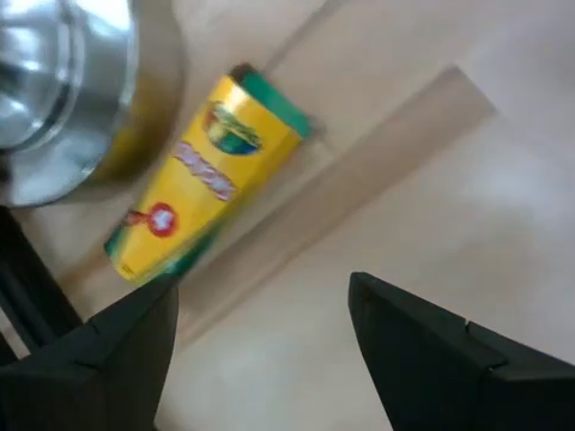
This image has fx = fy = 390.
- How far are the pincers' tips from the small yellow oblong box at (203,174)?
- around 63 mm
